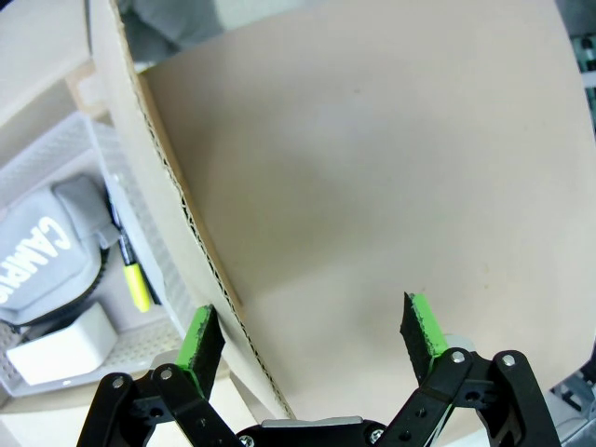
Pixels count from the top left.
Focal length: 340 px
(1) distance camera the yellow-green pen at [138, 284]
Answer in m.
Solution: ~0.292m
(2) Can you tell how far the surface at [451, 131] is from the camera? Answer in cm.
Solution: ~28.9cm
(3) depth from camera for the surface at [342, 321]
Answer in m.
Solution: ~0.332m
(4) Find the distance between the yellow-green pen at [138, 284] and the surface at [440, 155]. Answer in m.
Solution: ~0.310m
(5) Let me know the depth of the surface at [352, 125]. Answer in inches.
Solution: ~11.2in
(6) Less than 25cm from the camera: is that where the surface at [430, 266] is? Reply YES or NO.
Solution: NO
